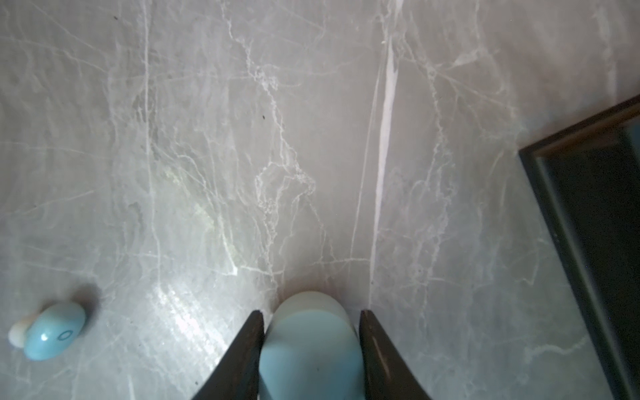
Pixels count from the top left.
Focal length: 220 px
i need the depth for point (534, 332)
Tell me briefly. Answer: Point (534, 332) sits 4.5 in from the camera.
Give me the depth of point (480, 19). Tell me briefly. Answer: The distance between the lens and point (480, 19) is 4.6 in.
Report the depth value at point (473, 139). Tell me briefly. Answer: From the lens, point (473, 139) is about 4.5 in away.
So how far is point (534, 332) from point (99, 346)? Tell me briefly. Answer: In the real scene, point (534, 332) and point (99, 346) are separated by 8.4 in, point to point.
Looking at this photo, what's the depth of point (555, 186)? Tell me briefly. Answer: The depth of point (555, 186) is 4.2 in.
For this image, determine the depth of point (122, 254). Tell me briefly. Answer: The estimated depth of point (122, 254) from the camera is 4.2 in.
2 in: is point (99, 346) farther than that from the camera? (yes/no) Answer: yes
Can you tell how far point (342, 153) is from the camera? Tell me briefly. Answer: Point (342, 153) appears at a camera distance of 4.4 in.
